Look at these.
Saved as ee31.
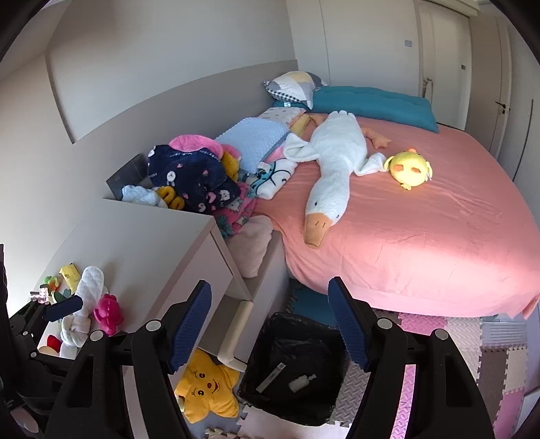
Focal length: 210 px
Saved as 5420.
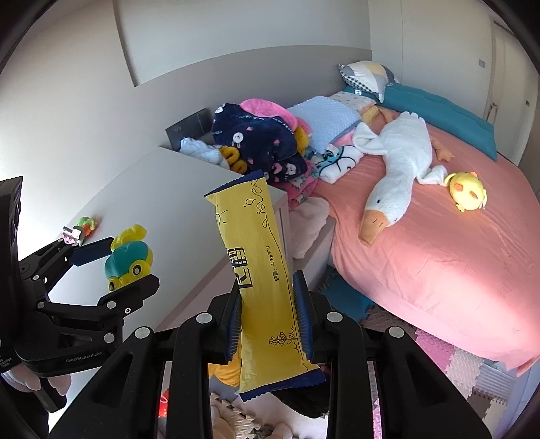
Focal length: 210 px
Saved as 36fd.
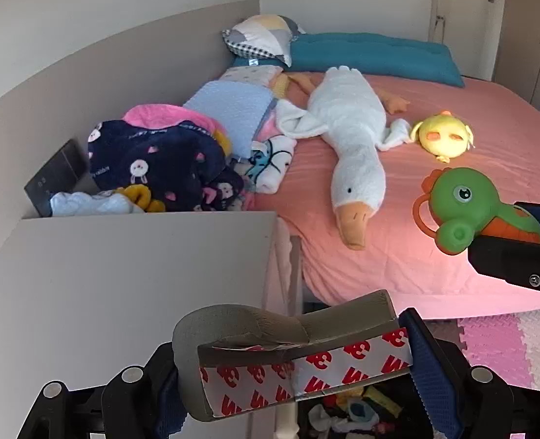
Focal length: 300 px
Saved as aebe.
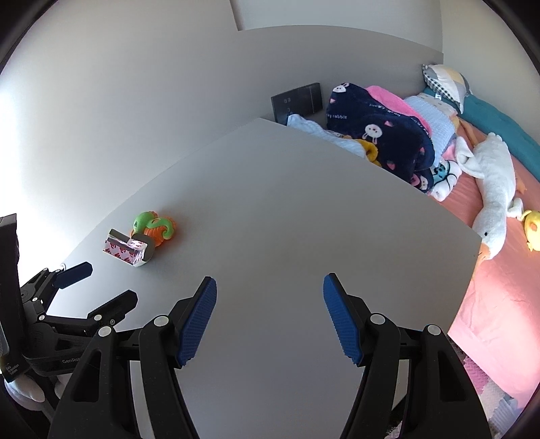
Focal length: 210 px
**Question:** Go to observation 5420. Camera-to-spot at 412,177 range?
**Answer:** 24.2 inches

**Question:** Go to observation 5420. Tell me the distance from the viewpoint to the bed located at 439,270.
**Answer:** 19.8 inches

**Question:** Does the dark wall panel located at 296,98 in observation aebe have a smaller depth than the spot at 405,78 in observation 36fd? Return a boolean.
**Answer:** True

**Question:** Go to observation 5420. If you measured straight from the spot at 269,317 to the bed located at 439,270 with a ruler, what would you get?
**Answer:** 27.4 inches

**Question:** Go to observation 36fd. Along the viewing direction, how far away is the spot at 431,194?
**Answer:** 4.9 inches

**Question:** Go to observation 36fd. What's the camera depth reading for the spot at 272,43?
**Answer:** 58.9 inches

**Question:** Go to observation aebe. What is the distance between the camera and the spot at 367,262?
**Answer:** 7.6 inches

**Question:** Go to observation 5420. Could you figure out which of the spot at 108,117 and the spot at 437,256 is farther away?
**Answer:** The spot at 437,256

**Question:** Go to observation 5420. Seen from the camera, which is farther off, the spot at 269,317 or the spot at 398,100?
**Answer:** The spot at 398,100

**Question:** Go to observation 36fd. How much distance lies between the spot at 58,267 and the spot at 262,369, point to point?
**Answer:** 14.3 inches

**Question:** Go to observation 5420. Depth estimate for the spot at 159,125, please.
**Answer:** 21.0 inches

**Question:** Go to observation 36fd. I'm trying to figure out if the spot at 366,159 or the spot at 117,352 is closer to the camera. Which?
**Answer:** The spot at 117,352

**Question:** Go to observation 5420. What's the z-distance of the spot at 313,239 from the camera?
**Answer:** 24.8 inches

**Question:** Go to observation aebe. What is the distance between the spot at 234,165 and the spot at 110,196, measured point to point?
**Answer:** 10.2 inches

